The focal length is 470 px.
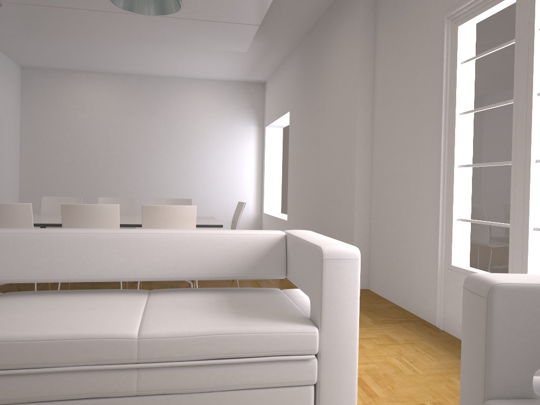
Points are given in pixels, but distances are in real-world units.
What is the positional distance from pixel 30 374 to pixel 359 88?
4254mm

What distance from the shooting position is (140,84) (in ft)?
33.6

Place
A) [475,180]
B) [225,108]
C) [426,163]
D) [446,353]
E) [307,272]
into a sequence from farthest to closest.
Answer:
[225,108] > [426,163] > [475,180] > [446,353] > [307,272]

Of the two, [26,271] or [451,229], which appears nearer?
[26,271]

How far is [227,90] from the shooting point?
1061 centimetres

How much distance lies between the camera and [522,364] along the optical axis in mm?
1387

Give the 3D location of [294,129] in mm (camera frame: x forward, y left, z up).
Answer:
(7897, -414, 1068)

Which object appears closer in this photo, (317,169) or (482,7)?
(482,7)

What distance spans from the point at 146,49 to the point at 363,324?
21.2 feet

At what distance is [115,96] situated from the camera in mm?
10141

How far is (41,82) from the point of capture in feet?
32.3

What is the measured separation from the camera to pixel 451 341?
11.2 ft

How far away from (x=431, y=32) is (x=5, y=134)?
817 cm

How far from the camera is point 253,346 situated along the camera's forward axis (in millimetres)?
1934

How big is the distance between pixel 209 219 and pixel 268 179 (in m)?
5.37

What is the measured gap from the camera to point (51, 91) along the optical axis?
9.89 metres

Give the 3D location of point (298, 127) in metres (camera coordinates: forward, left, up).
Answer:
(7.62, -0.47, 1.06)

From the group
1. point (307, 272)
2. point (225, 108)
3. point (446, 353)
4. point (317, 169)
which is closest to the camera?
point (307, 272)

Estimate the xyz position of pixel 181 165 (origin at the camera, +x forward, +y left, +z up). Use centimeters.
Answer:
(1043, 198, 60)

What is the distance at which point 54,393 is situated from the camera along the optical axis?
1795mm

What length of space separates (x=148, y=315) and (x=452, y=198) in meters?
2.55

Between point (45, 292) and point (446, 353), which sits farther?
point (446, 353)

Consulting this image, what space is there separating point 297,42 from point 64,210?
5.08 m
